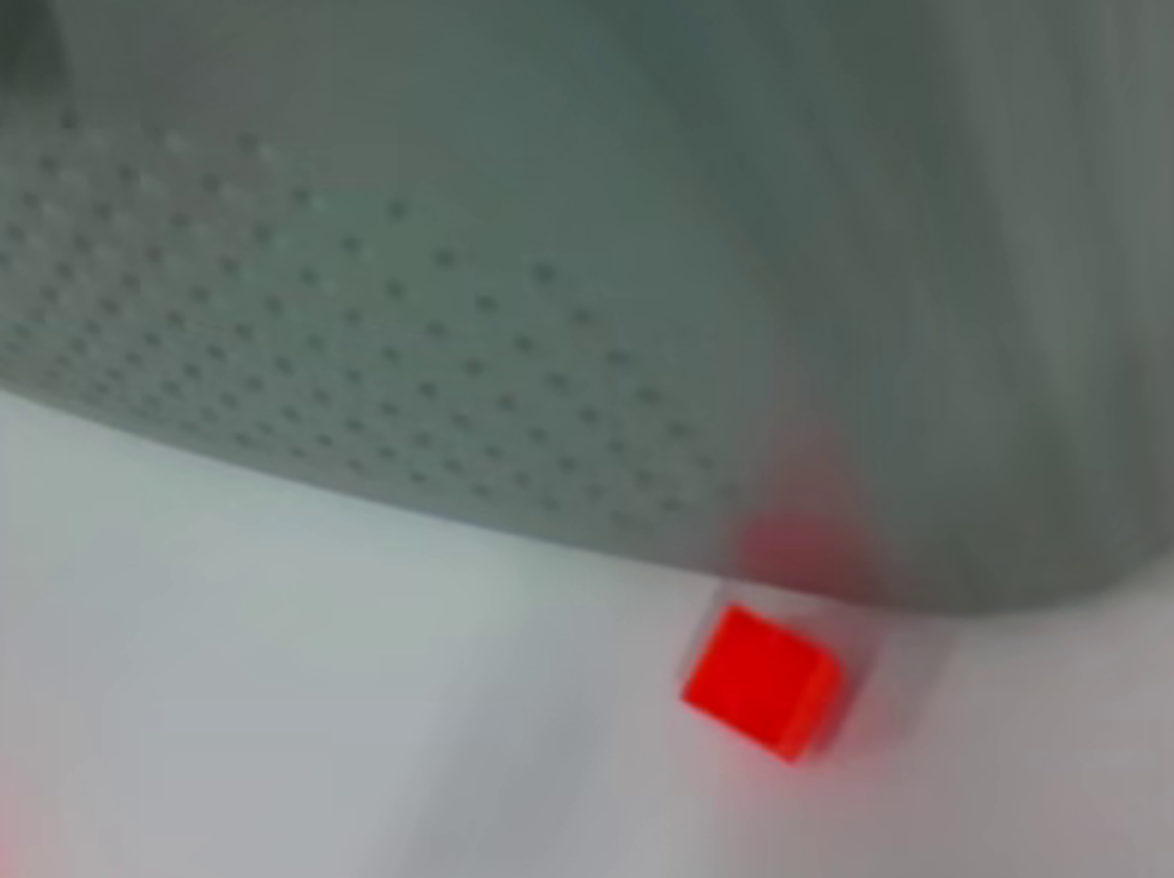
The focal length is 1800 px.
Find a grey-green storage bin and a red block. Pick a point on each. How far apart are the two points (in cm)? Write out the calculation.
Grey-green storage bin: pixel (667, 100), depth: about 12.1 cm
Red block: pixel (766, 682), depth: about 24.9 cm
Gap across the image: about 7.6 cm
Depth gap = 24.9 - 12.1 = 12.8 cm
Distance = sqrt(gap across the image^2 + depth gap^2) = sqrt(7.6^2 + 12.8^2) = 14.9 cm
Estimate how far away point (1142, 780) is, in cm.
23.2
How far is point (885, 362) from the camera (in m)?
0.160
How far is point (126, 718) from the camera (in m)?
0.303
